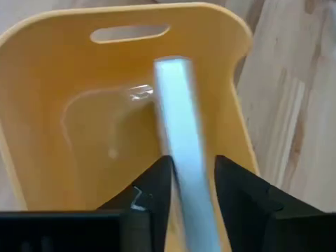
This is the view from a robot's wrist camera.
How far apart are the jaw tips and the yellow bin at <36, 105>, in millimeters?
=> 103 millimeters
